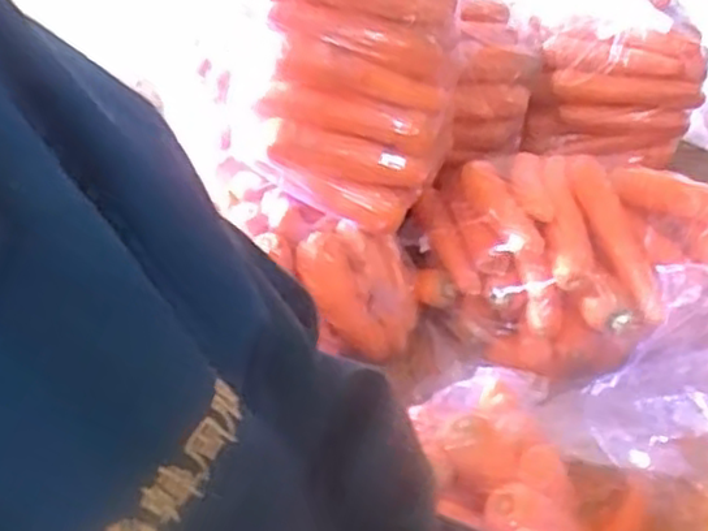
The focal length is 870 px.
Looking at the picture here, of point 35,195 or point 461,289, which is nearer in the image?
point 35,195

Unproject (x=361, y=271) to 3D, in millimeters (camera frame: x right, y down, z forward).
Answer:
(9, 7, 1088)

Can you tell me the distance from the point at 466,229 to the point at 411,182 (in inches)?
4.03

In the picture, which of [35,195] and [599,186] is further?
[599,186]

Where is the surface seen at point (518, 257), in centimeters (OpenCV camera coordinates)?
(19.4, -1.0, 101.7)

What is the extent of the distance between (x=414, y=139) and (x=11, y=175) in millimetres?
839

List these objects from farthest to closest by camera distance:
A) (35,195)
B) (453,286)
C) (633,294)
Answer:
(453,286)
(633,294)
(35,195)

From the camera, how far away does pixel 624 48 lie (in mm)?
1189

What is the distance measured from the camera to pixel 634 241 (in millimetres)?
1049

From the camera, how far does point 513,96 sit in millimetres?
1211

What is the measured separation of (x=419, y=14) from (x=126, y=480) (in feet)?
2.81

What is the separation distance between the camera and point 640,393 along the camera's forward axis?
1001mm

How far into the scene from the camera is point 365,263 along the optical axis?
1.08 m

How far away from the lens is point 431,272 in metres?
1.14

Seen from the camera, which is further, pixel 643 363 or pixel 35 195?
pixel 643 363

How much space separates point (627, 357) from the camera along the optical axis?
1.01 m

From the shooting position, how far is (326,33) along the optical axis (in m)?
0.97

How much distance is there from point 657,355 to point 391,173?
1.233 feet

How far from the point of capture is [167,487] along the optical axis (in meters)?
0.20

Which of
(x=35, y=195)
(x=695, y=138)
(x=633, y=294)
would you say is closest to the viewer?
(x=35, y=195)

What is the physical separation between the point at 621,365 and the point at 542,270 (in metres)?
0.15

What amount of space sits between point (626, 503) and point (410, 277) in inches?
14.73

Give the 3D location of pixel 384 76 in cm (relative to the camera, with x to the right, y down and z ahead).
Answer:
(3.5, -21.8, 99.4)
